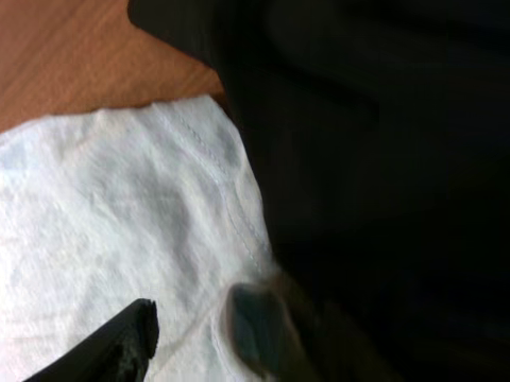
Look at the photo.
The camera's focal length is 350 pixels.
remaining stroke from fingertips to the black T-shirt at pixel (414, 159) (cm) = 2.6
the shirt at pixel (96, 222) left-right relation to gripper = left
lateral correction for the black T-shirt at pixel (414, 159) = right
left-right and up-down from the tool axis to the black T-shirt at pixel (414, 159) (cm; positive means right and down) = [5.2, -3.7]
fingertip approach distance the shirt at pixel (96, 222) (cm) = 7.6
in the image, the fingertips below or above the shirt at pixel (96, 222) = below
